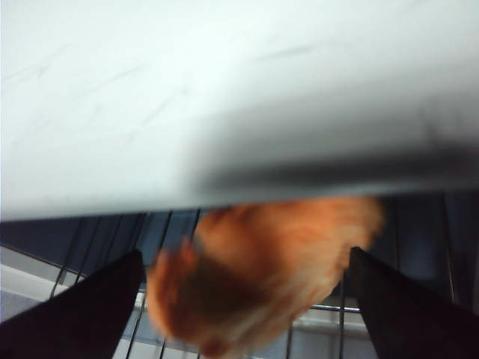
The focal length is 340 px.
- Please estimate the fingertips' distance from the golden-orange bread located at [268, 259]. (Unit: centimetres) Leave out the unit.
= 0.7
